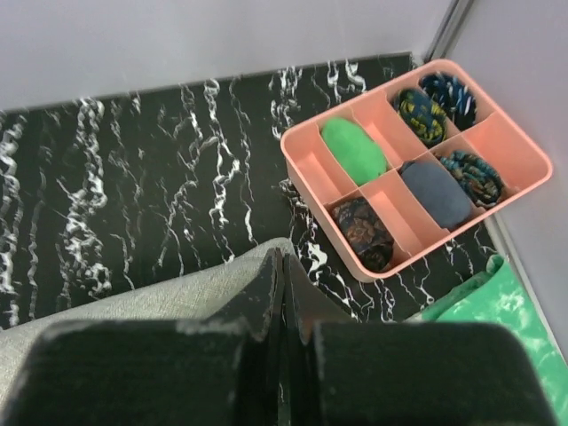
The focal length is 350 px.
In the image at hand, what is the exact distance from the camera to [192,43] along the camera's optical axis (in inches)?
21.58

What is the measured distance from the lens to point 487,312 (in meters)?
0.435

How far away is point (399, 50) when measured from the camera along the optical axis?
647 millimetres

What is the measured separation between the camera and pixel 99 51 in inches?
20.81

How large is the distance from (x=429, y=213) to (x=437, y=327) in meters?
0.447

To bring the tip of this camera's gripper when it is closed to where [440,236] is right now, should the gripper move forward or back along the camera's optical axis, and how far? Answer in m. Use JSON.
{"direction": "forward", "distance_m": 0.294}

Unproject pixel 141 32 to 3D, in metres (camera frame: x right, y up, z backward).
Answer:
(-0.218, 0.275, -0.513)

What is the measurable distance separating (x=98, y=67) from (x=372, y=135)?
0.452 metres

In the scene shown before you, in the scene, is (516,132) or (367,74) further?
(367,74)

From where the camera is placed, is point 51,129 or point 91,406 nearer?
point 91,406

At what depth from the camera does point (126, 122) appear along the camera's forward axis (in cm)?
58.9

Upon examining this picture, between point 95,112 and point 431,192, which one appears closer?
point 431,192

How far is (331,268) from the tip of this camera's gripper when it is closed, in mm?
355

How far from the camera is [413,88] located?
528mm

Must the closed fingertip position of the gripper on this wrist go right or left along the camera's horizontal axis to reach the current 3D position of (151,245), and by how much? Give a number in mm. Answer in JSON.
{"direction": "left", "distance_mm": 198}

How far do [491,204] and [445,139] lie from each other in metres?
0.118

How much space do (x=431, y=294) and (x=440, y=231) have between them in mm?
99

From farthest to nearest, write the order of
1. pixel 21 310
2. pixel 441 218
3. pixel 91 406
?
pixel 21 310
pixel 441 218
pixel 91 406

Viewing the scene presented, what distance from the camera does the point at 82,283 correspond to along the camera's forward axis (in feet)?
1.598

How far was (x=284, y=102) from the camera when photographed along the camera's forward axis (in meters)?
0.604

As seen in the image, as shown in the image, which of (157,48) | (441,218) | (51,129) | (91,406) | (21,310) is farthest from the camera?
(51,129)

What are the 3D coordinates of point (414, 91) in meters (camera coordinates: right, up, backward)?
(0.194, 0.190, -0.526)

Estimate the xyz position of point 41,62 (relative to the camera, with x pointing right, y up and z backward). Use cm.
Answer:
(-37.8, 23.7, -52.7)

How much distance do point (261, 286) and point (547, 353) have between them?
0.481 meters

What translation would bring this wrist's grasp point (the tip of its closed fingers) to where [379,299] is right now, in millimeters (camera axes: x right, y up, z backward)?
(128, -95, -329)

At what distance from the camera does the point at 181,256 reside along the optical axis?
1.646 ft

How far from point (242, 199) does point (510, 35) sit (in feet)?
1.470
